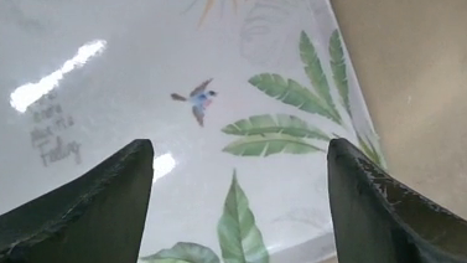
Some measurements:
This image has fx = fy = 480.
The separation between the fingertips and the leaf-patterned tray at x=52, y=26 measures twenty-five centimetres.
